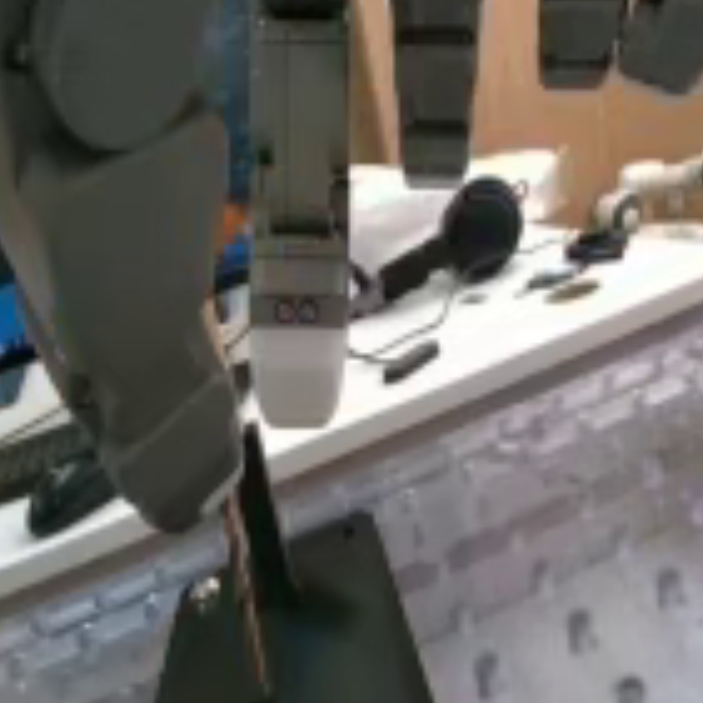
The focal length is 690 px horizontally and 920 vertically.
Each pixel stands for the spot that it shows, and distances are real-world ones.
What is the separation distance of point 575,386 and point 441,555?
0.377 ft

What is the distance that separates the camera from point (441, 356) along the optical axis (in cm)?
66.6

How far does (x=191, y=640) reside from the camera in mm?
208

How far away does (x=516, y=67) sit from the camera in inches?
96.59

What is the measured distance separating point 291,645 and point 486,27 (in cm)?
247.8

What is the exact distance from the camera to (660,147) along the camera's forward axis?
259.4 cm

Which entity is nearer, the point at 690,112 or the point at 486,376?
the point at 486,376

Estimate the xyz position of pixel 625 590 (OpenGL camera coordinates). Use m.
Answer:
(0.071, -0.047, -0.174)

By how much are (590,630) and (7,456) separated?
2.615 ft

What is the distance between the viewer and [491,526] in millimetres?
226

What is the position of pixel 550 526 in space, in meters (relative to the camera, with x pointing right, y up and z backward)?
(0.063, -0.041, -0.212)

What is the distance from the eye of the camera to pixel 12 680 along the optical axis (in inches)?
9.67

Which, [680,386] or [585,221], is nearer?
[680,386]

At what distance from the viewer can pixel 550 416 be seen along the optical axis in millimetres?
284

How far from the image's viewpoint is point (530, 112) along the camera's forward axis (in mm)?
2483

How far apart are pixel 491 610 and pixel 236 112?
78.8 cm

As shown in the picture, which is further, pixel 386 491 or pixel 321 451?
pixel 321 451
